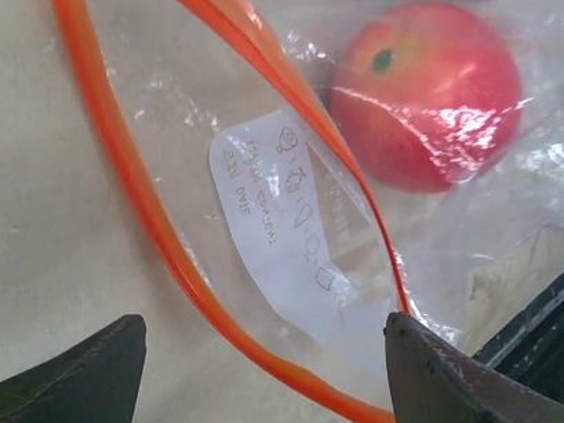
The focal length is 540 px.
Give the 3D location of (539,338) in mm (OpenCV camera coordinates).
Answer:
(204, 100, 414)

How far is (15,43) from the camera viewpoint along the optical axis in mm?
171

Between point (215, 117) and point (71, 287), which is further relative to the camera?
point (215, 117)

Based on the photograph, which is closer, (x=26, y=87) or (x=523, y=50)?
(x=26, y=87)

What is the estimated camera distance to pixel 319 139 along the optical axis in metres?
0.255

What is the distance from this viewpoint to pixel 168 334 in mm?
212

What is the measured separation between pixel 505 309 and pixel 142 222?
0.288m

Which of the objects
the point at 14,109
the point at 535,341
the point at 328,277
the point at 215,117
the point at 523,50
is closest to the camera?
the point at 14,109

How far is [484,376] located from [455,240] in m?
0.250

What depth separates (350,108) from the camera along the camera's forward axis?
0.717ft

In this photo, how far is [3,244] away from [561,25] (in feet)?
1.324

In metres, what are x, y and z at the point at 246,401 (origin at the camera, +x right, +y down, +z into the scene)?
(-0.016, 0.086, 0.239)

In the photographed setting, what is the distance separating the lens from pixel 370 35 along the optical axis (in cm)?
23.2

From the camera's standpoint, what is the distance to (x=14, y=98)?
0.172 metres

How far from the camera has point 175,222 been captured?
21.1cm

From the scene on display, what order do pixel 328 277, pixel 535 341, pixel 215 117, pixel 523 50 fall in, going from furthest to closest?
pixel 535 341, pixel 523 50, pixel 328 277, pixel 215 117

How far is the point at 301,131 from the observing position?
0.812 ft

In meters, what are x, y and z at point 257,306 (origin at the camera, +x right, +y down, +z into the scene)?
(-0.011, 0.043, 0.239)

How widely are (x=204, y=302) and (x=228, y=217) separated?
0.120 ft

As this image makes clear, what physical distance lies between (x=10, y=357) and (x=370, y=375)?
0.185 metres

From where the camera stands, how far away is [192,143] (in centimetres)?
21.3

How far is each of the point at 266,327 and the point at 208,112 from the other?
0.098m

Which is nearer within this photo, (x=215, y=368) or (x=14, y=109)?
(x=14, y=109)
